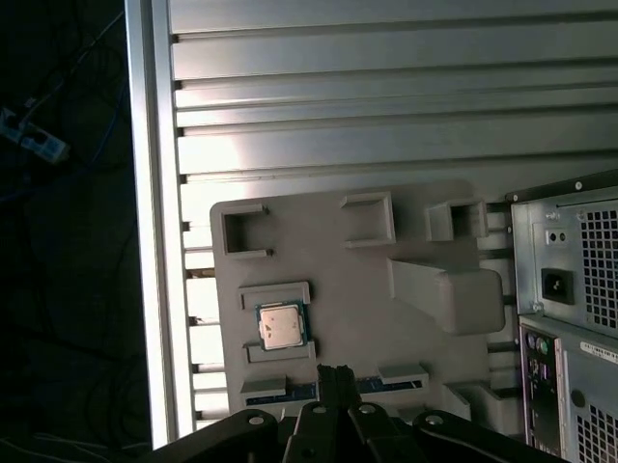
Question: what is distance of pixel column 488, row 57 to the camera
(in cm)
Answer: 32.3 cm.

Question: Could you estimate how far pixel column 238, row 36 is from the camera? (in cm)
Answer: 32.1 cm.

Question: If I'm looking through this camera, how far away is pixel column 91, row 272? (in cm)
Answer: 112.2 cm.

Question: Pixel column 247, row 116 further away than pixel column 63, row 167? (Y/N)
Answer: N.

Question: Work out how far pixel column 84, row 70 is from the camera's viewpoint. (in cm)
Answer: 113.7 cm.

